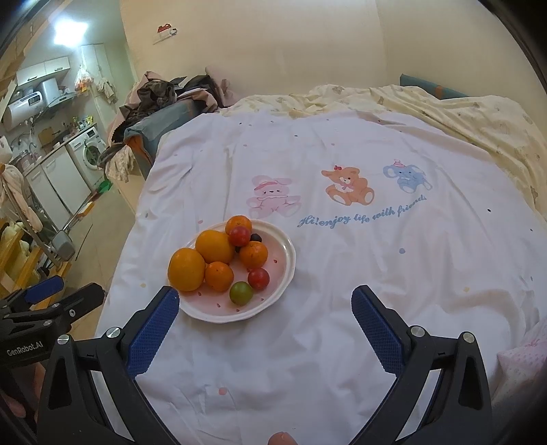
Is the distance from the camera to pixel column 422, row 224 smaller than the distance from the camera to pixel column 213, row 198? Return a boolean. true
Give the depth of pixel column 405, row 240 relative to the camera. 28.9 centimeters
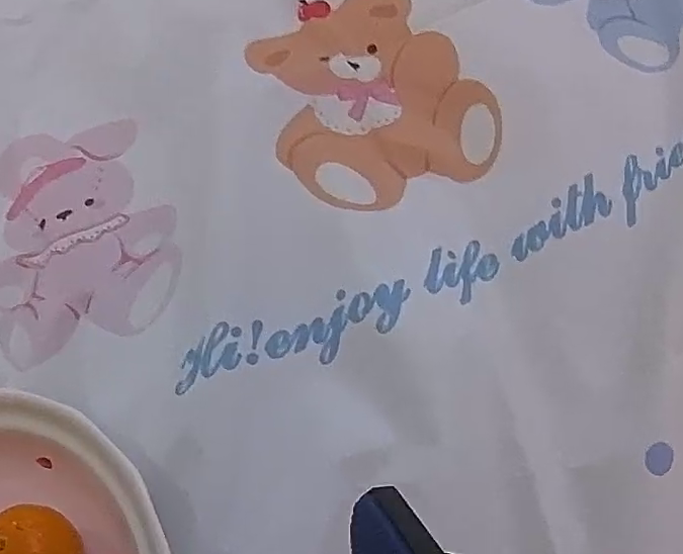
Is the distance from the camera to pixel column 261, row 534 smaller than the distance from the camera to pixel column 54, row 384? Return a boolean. true
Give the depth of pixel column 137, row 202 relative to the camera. 29.0 centimeters
